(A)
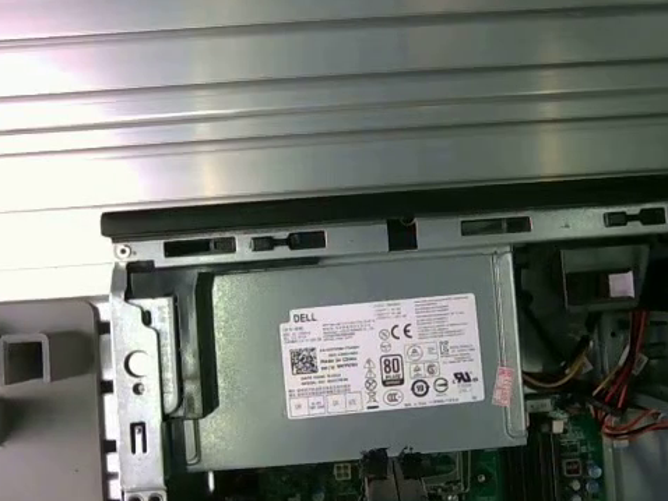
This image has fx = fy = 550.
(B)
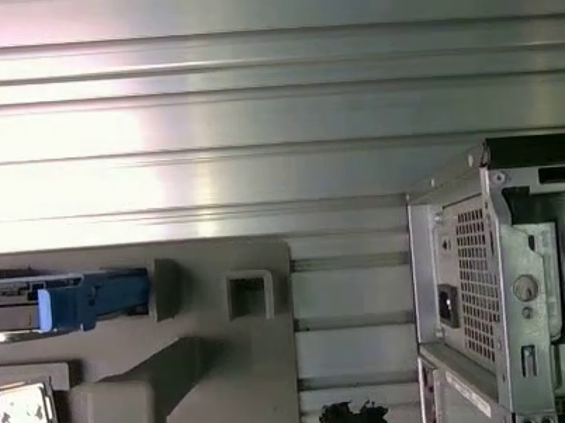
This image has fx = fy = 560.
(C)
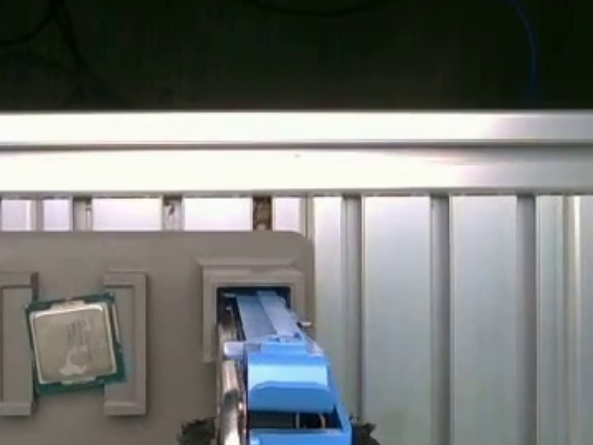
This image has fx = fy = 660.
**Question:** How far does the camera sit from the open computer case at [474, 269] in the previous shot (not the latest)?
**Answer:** 277 millimeters

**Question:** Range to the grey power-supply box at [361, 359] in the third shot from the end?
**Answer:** 213 millimeters

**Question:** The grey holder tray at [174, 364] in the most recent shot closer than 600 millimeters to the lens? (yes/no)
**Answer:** yes

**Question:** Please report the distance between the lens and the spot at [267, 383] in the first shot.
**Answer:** 213 millimeters

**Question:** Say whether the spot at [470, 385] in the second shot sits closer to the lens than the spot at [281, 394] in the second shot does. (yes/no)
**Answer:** yes

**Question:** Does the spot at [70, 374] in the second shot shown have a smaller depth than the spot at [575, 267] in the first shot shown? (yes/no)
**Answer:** no

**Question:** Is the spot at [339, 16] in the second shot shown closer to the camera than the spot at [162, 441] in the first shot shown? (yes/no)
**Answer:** no

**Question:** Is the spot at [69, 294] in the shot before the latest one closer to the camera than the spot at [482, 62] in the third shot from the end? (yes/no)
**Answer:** yes

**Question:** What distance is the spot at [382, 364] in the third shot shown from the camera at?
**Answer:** 299 millimeters

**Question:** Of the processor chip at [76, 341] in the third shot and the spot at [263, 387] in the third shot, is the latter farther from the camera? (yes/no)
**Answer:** no

